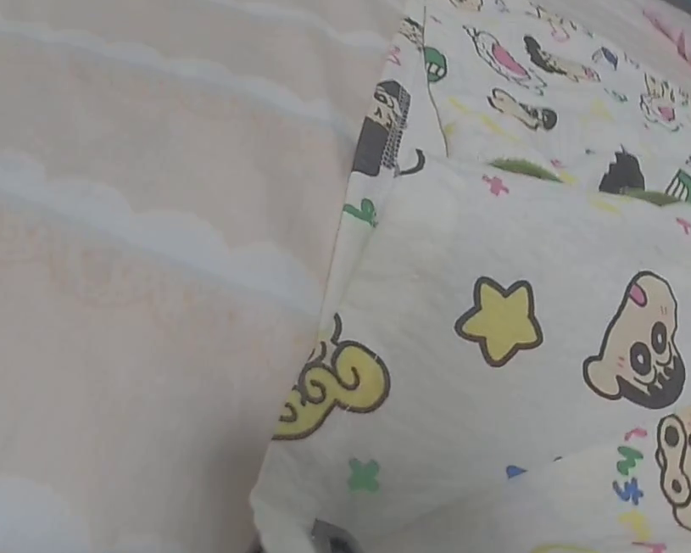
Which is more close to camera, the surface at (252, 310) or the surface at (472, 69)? the surface at (252, 310)
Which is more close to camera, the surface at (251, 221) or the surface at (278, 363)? the surface at (278, 363)
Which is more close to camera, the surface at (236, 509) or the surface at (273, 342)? the surface at (236, 509)
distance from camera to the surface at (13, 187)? 10.9 centimetres
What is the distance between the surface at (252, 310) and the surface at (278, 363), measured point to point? 1.6 centimetres
